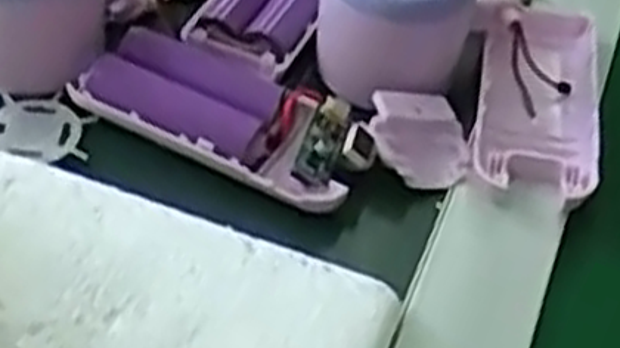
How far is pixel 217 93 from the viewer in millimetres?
391

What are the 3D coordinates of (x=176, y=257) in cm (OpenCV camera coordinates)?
(-4.1, 2.6, 34.7)

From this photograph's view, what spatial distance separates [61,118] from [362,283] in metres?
0.127

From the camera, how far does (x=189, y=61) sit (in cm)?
40.2

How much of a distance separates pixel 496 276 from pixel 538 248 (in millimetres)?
18

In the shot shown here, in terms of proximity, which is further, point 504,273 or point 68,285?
point 504,273

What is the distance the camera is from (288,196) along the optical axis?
1.224 ft

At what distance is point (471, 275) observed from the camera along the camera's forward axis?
36.8 centimetres

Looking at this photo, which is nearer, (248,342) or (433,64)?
(248,342)

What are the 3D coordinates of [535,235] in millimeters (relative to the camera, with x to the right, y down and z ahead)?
(76, 21, 377)

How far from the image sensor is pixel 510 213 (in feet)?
1.263

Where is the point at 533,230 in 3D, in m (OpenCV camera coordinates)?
(0.076, 0.019, 0.379)

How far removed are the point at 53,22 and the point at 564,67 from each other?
0.621 ft

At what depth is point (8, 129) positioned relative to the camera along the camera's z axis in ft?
1.288

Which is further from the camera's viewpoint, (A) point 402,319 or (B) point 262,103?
(B) point 262,103

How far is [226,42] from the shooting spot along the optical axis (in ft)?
1.350

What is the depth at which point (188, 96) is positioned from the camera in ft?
1.271

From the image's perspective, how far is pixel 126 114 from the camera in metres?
0.386

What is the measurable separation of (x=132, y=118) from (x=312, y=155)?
6.4cm

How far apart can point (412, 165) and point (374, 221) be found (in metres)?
0.023

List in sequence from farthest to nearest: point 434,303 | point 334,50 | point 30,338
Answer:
point 334,50, point 434,303, point 30,338

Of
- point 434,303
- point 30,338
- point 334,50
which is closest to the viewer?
point 30,338

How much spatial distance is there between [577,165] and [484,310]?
0.218 feet
